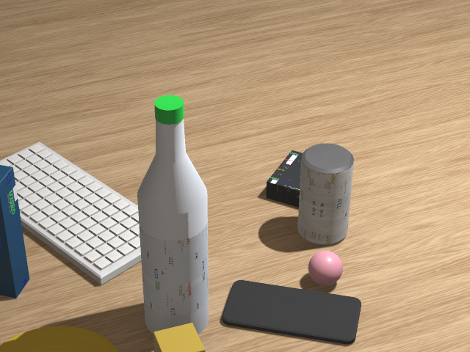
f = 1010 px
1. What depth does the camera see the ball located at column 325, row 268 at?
4 feet
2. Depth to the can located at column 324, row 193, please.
4 feet
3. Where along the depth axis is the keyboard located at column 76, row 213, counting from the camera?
4 feet
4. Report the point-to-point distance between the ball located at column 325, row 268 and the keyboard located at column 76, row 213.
1 foot
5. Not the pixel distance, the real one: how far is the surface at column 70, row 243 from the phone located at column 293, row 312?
1 foot
